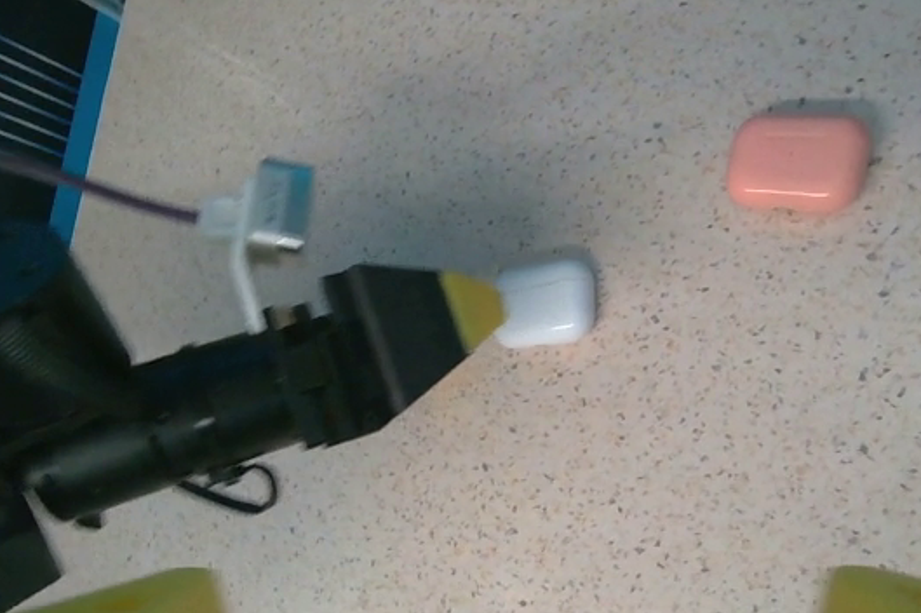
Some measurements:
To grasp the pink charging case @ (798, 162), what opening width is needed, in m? 0.058 m.
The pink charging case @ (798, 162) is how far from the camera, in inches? 11.8 in.
